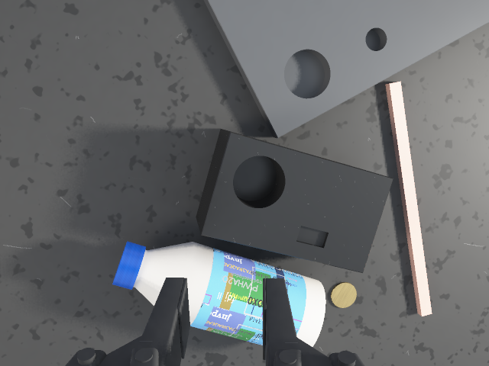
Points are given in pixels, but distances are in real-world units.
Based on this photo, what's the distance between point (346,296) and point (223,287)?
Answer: ~0.122 m.
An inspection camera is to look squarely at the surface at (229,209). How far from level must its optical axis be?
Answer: ~90°.
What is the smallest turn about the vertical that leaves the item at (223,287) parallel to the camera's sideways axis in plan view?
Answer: ~20°.
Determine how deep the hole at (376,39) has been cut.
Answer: ~0.011 m.
